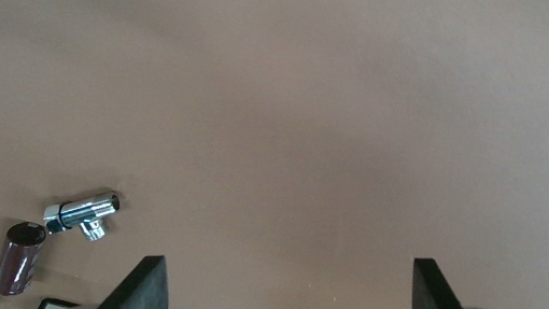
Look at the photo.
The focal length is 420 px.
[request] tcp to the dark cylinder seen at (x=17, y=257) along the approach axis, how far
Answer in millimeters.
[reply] 188
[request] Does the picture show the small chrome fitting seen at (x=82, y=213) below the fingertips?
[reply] No.
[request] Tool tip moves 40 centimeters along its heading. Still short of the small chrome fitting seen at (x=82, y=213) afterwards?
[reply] No.
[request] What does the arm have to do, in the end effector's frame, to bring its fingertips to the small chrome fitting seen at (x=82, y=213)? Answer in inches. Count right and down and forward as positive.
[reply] [-7.5, 1.3, 7.5]
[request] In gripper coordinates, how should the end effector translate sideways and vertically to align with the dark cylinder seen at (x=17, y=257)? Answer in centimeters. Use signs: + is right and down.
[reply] [-24.8, 7.1]
